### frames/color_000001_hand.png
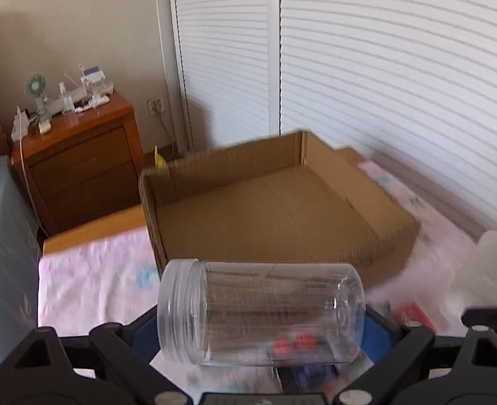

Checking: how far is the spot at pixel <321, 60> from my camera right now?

25.1 inches

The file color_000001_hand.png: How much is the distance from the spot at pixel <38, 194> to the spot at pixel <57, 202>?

3.4 inches

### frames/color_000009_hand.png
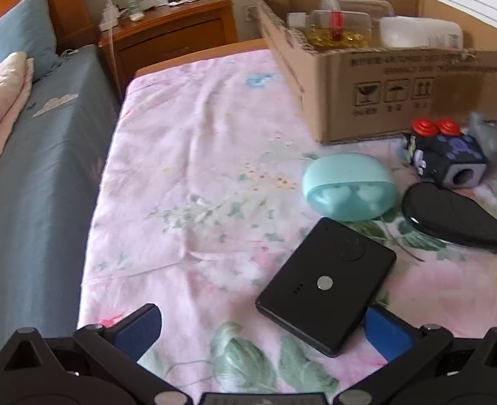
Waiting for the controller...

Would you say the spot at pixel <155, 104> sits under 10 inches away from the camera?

no

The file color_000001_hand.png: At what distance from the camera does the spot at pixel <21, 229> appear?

29.5 inches

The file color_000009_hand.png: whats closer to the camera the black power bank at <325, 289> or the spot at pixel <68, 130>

the black power bank at <325, 289>

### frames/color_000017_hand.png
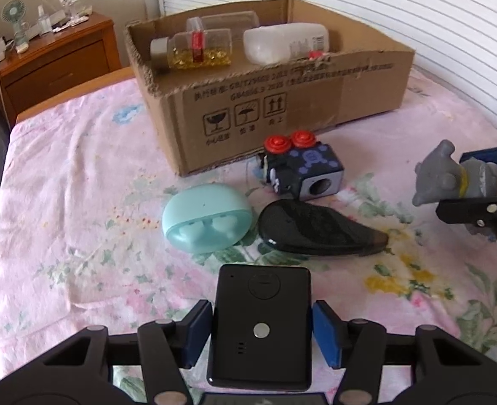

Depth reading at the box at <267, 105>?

9.0 inches

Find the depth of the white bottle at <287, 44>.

12.2 inches

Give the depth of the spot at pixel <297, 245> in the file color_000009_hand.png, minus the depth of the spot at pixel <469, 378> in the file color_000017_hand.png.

5.0 inches

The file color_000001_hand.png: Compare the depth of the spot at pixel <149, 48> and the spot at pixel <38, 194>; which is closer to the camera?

the spot at pixel <38, 194>

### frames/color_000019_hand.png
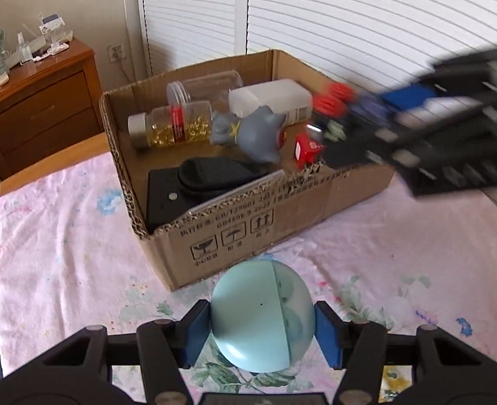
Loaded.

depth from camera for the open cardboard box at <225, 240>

8.9 inches

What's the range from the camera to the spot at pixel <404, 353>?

3.3 inches

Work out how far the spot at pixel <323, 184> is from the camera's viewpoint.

9.6 inches

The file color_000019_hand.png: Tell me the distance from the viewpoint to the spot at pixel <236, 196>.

8.1 inches

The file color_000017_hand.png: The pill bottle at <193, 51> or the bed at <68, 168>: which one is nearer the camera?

the bed

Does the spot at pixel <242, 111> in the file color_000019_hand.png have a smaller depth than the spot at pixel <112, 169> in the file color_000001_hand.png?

yes

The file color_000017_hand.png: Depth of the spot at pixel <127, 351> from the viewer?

3.4 inches

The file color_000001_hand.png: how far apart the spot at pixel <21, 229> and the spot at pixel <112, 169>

16.6 inches

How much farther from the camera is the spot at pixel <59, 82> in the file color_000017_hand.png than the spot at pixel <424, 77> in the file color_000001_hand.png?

16.8 inches

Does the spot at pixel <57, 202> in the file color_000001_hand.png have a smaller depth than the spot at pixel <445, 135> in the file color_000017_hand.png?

no

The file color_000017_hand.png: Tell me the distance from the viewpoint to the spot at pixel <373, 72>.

9.8 inches

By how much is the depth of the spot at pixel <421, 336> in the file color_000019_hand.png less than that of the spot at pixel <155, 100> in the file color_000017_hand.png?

4.3 inches

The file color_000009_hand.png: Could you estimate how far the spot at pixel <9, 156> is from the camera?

20.2 inches

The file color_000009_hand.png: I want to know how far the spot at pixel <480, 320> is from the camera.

4.9 inches

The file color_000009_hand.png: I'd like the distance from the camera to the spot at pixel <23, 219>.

14.7 inches

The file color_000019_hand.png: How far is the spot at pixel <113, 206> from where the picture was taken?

11.9 inches

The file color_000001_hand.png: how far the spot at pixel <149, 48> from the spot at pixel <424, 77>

48.6 inches

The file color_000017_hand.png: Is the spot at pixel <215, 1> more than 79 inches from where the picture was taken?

no

